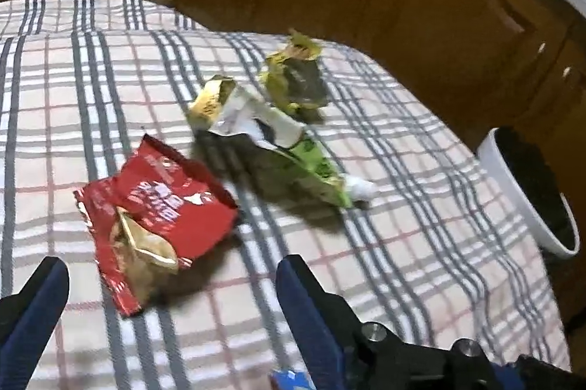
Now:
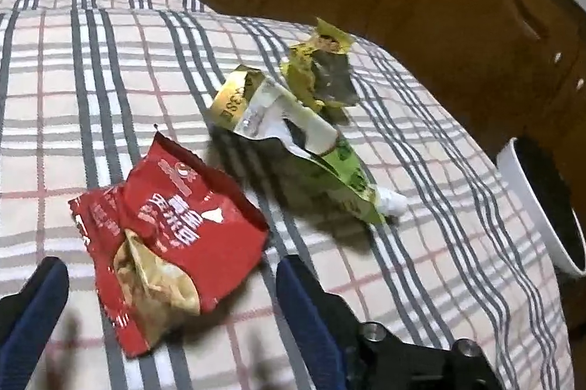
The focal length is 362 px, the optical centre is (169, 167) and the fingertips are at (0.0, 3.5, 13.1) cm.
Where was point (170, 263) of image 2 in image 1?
[155, 234]
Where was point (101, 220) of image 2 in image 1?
[99, 204]
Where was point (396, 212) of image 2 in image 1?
[365, 197]
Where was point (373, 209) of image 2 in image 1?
[339, 193]
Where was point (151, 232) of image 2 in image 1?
[139, 210]
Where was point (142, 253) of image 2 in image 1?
[131, 225]
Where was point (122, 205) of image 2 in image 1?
[115, 191]
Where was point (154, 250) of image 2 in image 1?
[141, 224]
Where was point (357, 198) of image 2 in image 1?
[322, 183]
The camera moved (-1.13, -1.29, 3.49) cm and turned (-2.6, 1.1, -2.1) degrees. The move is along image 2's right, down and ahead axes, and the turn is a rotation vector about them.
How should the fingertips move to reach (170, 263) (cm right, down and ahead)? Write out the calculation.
Same point in image 1: (155, 234)
Lens distortion: small
Without the rotation = (155, 234) rotated by (2.6, -1.1, 2.1) degrees = (146, 217)
Disparity in y = 217 - 263 = -46 px
Pixels from centre = 217 - 167 = 50 px
Depth = (focal length * move down - pixels from centre * move ahead) / disparity = (362 * (-1.29) - 50 * 3.49) / (-46) = (-466.98 - 174.5) / (-46) = -641.48 / (-46) = 13.9 cm
Right of the camera = (x - centre x) * depth / focal length = (170 - 169) * 13.9 / 362 = 0.0 cm
Down from the camera = (y - centre y) * depth / focal length = (263 - 167) * 13.9 / 362 = 3.7 cm
From the fingertips = (right, down, depth) - fingertips = (0.0, 3.7, 13.9) - (0.0, 3.5, 13.1) = (0.0, 0.2, 0.8) cm
Between the fingers? maybe
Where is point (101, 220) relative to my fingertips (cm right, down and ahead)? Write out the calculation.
Same point in image 1: (99, 204)
Lens distortion: small
Without the rotation = (99, 204) rotated by (2.6, -1.1, 2.1) degrees = (91, 185)
Disparity in y = 185 - 220 = -35 px
Pixels from centre = 185 - 167 = 18 px
Depth = (focal length * move down - pixels from centre * move ahead) / disparity = (362 * (-1.29) - 18 * 3.49) / (-35) = (-466.98 - 62.82) / (-35) = -529.8 / (-35) = 15.1 cm
Right of the camera = (x - centre x) * depth / focal length = (101 - 169) * 15.1 / 362 = -2.8 cm
Down from the camera = (y - centre y) * depth / focal length = (220 - 167) * 15.1 / 362 = 2.2 cm
From the fingertips = (right, down, depth) - fingertips = (-2.8, 2.2, 15.1) - (0.0, 3.5, 13.1) = (-2.8, -1.3, 2.0) cm
Between the fingers? no
